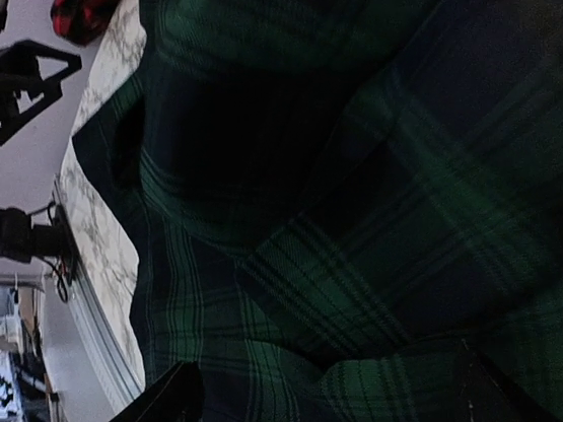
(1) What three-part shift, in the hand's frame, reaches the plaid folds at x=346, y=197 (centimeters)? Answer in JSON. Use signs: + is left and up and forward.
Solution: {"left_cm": -1.2, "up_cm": 2.5, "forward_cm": 7.4}
